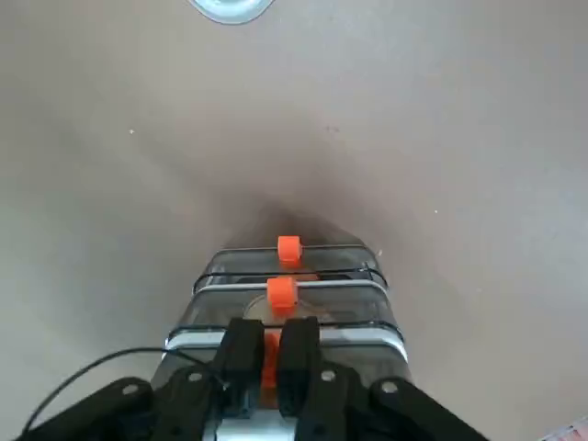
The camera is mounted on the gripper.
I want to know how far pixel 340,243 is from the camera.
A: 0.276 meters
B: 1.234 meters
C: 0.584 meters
A
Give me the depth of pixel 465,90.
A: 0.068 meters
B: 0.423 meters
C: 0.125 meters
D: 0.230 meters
D
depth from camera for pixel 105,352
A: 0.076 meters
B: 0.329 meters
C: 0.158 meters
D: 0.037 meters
B
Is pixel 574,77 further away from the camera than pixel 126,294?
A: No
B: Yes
A
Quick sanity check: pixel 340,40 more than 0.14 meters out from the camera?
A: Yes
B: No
A
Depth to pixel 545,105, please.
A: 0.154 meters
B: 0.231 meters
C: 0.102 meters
B
